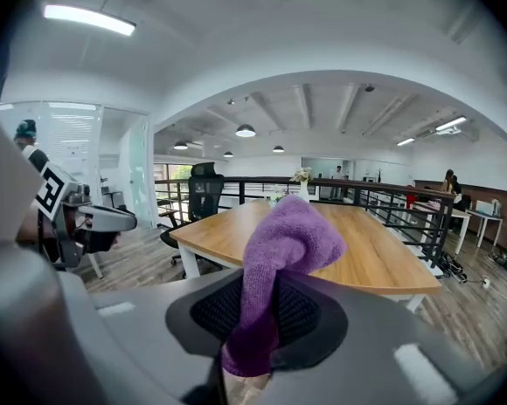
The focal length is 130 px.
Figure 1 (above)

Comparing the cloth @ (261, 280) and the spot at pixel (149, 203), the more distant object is the spot at pixel (149, 203).
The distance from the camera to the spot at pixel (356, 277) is twenty-six centimetres.
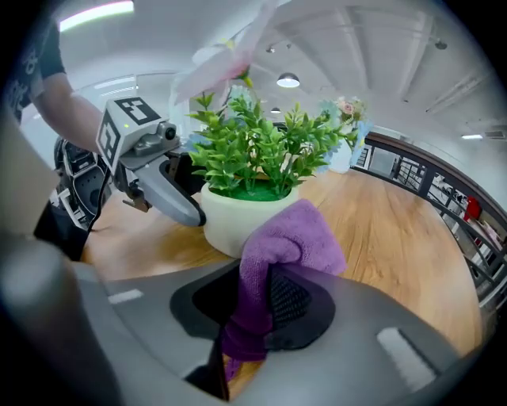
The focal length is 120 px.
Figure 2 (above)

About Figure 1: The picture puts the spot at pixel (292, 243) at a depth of ten centimetres.
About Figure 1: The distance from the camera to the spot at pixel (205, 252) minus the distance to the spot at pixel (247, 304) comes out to thirty-five centimetres.
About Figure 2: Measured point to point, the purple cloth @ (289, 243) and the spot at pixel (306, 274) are three centimetres apart.
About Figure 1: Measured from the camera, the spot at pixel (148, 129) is two hundred seven centimetres away.
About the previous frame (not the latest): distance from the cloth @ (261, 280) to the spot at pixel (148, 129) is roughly three hundred twenty-eight centimetres
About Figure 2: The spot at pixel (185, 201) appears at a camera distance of eleven centimetres.
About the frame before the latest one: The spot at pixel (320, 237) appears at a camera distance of ten centimetres.
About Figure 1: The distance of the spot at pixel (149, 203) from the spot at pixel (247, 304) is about three hundred seven centimetres.
